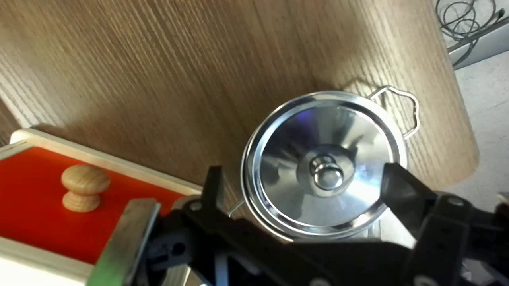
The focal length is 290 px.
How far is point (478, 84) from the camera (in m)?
0.991
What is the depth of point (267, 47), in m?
0.199
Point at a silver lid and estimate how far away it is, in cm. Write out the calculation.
Pixel: (290, 138)
Edges: (240, 167), (407, 163)
Size in the image = √((407 − 240)² + (167 − 163)²) = 167 px
Real size ≈ 10.7 cm
Distance = focal length × real size / size in the image = 290 × 10.7 / 167 = 18.6 cm
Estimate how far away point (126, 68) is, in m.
0.207
